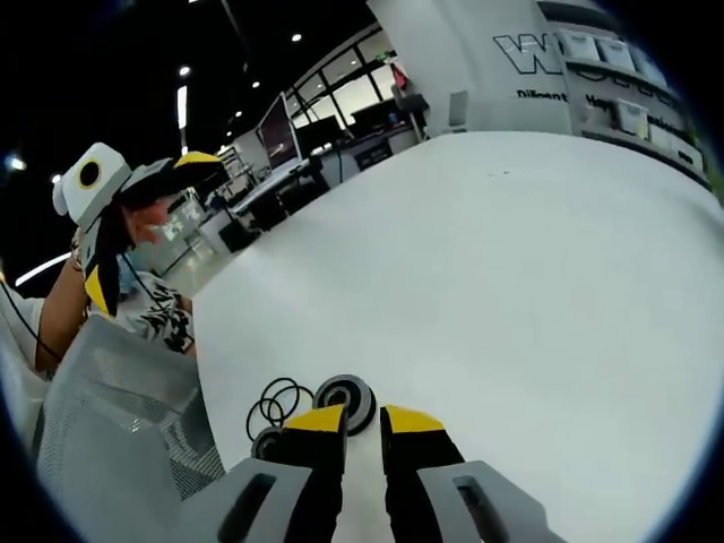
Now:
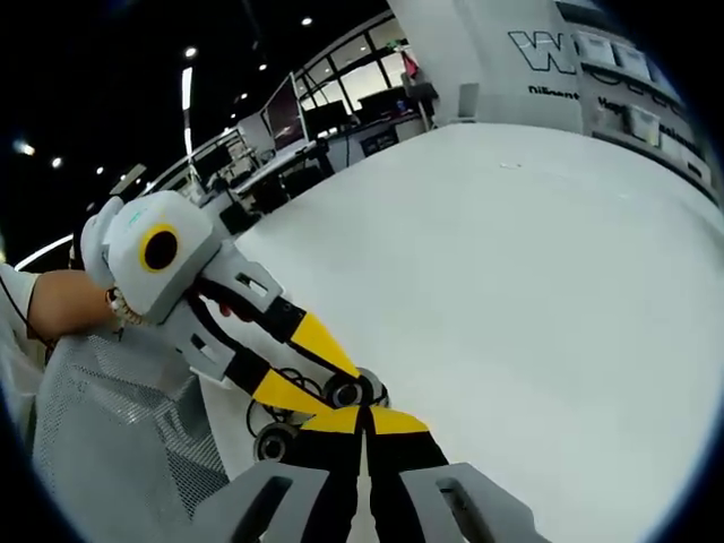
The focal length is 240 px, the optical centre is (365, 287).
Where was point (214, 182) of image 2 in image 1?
[212, 200]
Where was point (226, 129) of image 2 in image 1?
[223, 147]
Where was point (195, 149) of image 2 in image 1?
hidden
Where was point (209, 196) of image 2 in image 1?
[208, 214]
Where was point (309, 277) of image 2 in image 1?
[306, 291]
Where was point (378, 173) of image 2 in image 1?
[371, 188]
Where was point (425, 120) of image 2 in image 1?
[417, 131]
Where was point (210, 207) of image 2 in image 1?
[210, 225]
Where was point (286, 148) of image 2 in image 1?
[281, 167]
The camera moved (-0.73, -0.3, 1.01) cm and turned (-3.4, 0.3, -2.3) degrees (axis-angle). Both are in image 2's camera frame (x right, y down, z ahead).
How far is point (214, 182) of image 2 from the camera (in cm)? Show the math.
Same point in image 1: (212, 200)
Lens distortion: too large to triangulate
Estimated depth ≈ 290.0 cm
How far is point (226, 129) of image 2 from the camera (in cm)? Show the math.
Same point in image 1: (223, 147)
Lens distortion: too large to triangulate
Estimated depth ≈ 366.8 cm
